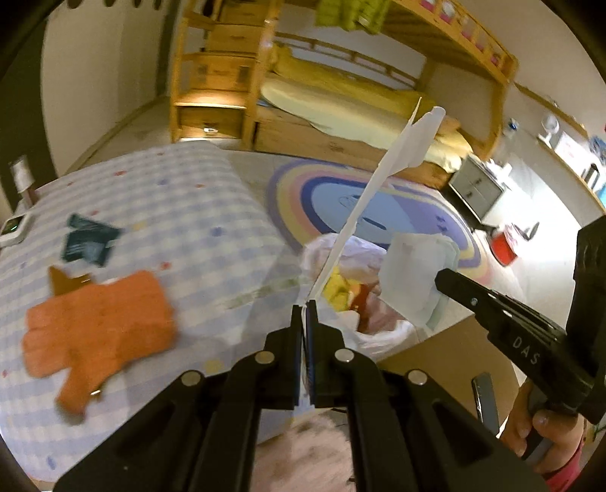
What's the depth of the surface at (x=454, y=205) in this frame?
60.4 inches
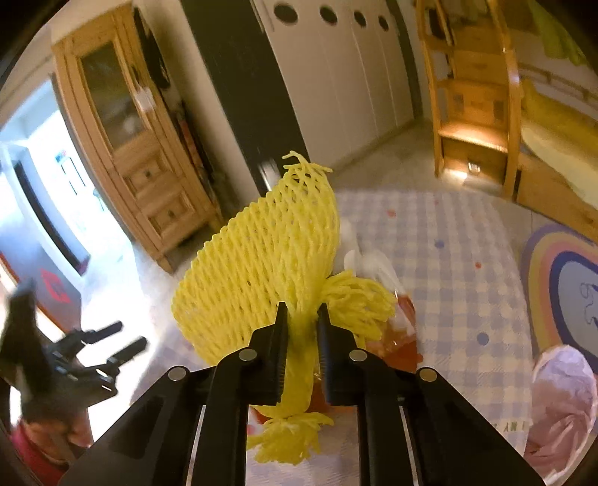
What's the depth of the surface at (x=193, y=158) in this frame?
46.6 inches
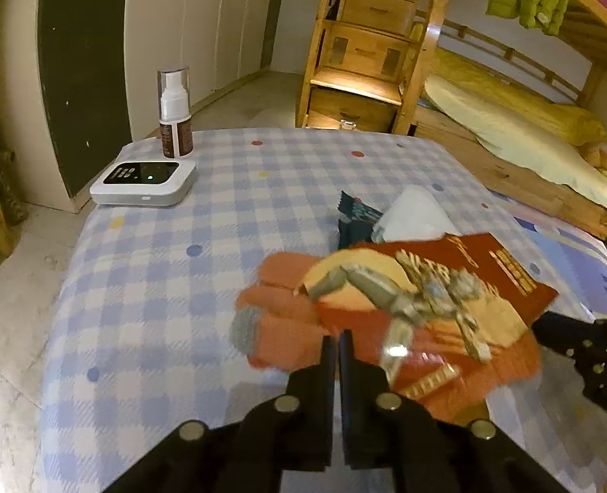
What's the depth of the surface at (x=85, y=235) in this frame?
8.0 inches
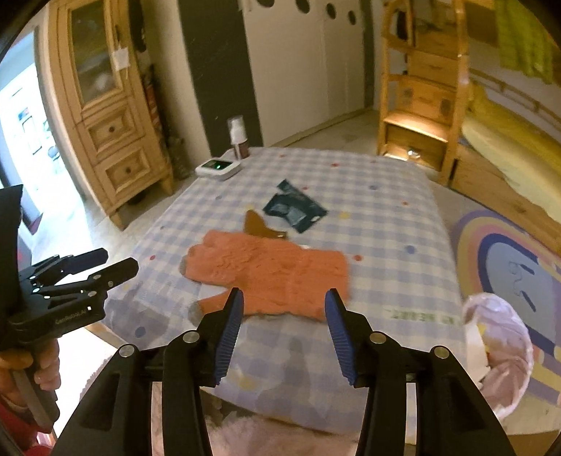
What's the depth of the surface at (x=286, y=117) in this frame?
55.7 inches
